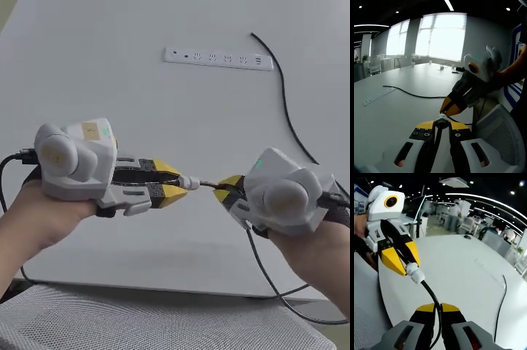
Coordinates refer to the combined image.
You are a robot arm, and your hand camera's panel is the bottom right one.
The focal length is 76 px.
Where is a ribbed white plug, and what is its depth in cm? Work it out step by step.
Position in the image: (414, 273)
Edges: (407, 263), (421, 281)
Apparent size = √((421 − 407)² + (281 − 263)²) = 23 px
Physical size ≈ 3.2 cm
Distance from the camera = focal length × physical size / apparent size = 76 × 3.2 / 23 = 10.6 cm
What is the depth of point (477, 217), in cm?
259.2
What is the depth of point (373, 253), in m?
0.694
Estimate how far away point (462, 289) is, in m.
0.308
